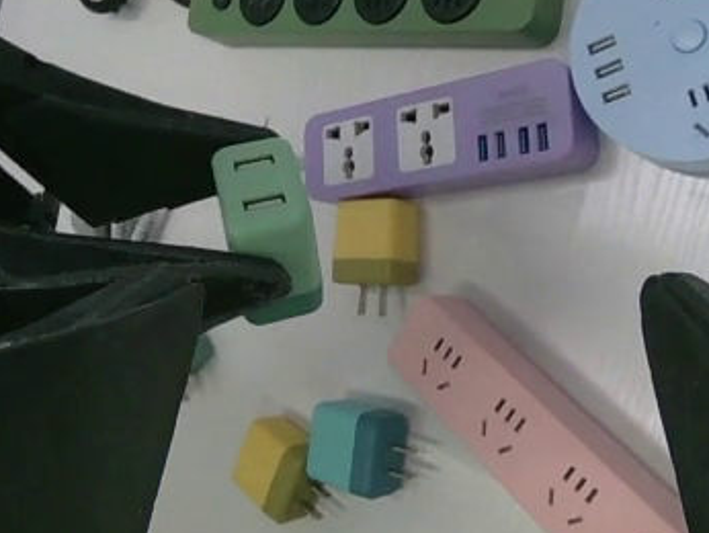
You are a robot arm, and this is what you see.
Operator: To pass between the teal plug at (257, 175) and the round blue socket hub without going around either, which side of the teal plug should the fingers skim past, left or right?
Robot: right
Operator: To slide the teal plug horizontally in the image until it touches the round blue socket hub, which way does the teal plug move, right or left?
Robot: right
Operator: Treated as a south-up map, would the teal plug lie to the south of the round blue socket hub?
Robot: no
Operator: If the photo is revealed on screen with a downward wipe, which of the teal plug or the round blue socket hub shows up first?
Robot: the round blue socket hub
